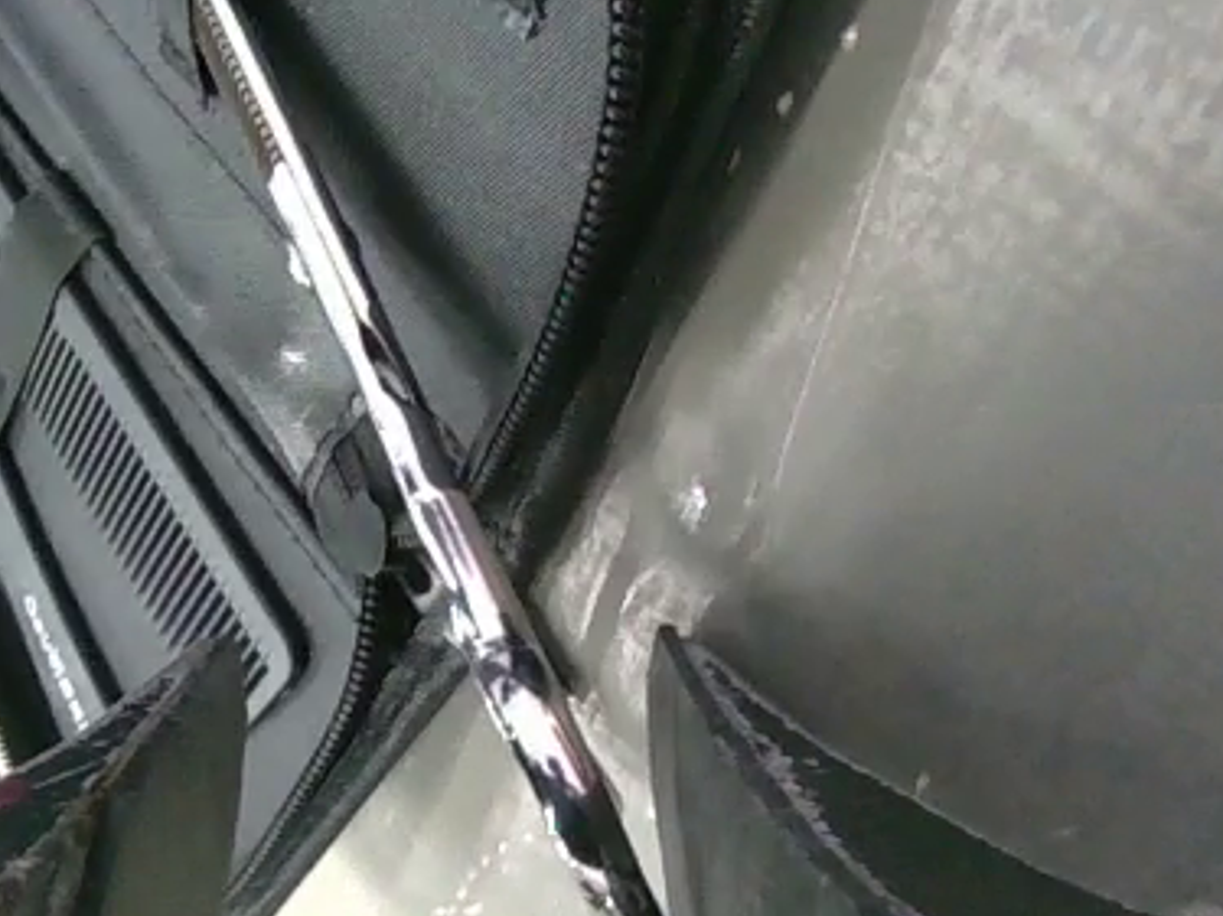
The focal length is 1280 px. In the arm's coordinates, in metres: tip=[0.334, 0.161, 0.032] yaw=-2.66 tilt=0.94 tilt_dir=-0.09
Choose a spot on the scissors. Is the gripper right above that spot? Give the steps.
Scissors: at (487, 614)
Where the gripper would land: (467, 658)
Error right in the picture ≈ 0.002 m
Error up in the picture ≈ 0.007 m
Picture right, in the arm's axes = (cos(yaw), sin(yaw)) = (cos(-2.66), sin(-2.66)) = (-0.886, -0.463)
Picture up, in the arm's axes = (-sin(yaw), cos(yaw)) = (0.463, -0.886)
Move = error right × picture right + error up × picture up = 0.002 × (-0.886, -0.463) + 0.007 × (0.463, -0.886) = (0.001, -0.007) m
Goal = tip + move = (0.334, 0.161) + (0.001, -0.007) = (0.335, 0.154) m
Length of the move = √(0.001² + (-0.007)²) = 0.007 m
Lined up (within 0.02 m)? 0.007 < 0.02, so yes
